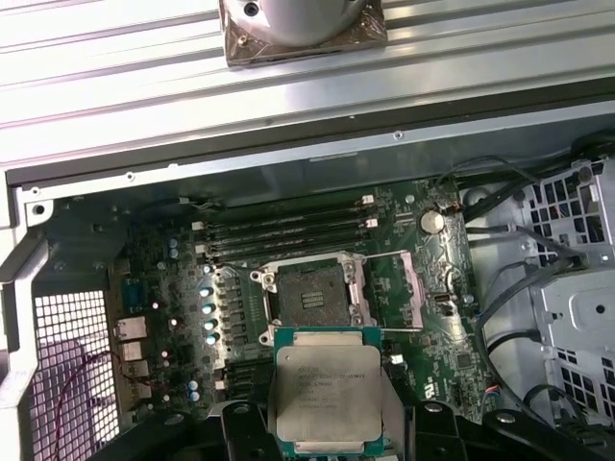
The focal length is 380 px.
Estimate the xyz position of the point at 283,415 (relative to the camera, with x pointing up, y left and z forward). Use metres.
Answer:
(-0.074, 0.009, 0.155)

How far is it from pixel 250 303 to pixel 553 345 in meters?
0.228

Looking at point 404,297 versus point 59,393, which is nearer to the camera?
point 59,393

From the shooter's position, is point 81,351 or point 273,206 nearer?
point 81,351

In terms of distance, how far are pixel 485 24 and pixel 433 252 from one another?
9.20 inches

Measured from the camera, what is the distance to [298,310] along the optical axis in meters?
0.330

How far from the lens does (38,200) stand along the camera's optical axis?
0.195m

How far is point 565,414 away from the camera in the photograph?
32.9 centimetres

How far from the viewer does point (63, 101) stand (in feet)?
1.191

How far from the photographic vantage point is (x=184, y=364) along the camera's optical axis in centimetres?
33.0

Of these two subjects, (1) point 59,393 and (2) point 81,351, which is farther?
(2) point 81,351

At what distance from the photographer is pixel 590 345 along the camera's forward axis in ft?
0.812

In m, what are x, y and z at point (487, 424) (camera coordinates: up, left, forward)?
(-0.053, -0.051, 0.105)

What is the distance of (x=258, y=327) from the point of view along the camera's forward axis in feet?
1.089

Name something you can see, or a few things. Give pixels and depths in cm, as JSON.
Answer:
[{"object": "cpu cover", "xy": [399, 286], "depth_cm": 33.3}]

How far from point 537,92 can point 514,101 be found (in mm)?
12

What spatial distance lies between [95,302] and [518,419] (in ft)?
0.943

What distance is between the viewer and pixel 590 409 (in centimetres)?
29.9
